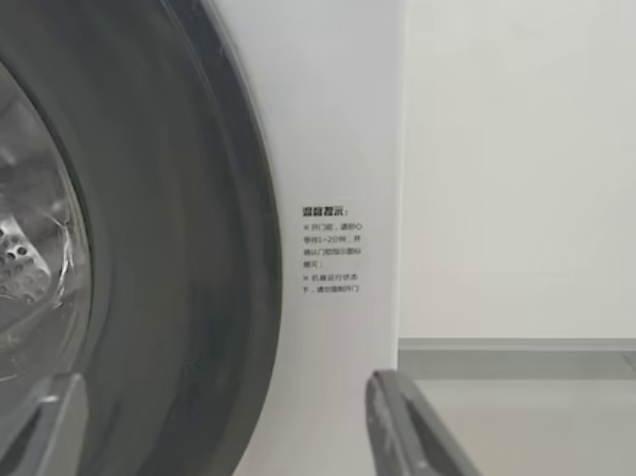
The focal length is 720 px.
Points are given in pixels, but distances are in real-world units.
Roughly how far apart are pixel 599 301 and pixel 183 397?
2.639 feet

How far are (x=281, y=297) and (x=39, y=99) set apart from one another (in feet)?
0.468

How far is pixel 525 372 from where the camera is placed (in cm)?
111.0

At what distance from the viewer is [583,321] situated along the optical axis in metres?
1.030

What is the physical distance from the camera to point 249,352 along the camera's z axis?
341mm

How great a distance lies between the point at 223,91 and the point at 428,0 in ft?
2.040

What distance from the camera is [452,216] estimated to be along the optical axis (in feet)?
3.172

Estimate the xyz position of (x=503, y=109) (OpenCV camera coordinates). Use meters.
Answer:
(0.224, -0.154, 0.917)

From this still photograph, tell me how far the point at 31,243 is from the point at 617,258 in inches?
32.08

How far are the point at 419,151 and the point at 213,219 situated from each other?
2.100 feet

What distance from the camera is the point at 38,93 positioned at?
1.040 feet

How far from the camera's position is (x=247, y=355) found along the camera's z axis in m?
0.341

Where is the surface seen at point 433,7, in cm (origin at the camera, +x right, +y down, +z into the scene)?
(13.1, -26.3, 87.3)

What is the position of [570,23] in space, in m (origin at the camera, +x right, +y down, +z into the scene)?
(0.288, -0.244, 0.882)

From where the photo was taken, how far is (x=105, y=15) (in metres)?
0.296

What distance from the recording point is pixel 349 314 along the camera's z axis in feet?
1.203

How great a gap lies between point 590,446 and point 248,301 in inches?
29.52

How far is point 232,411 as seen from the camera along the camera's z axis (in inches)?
13.80
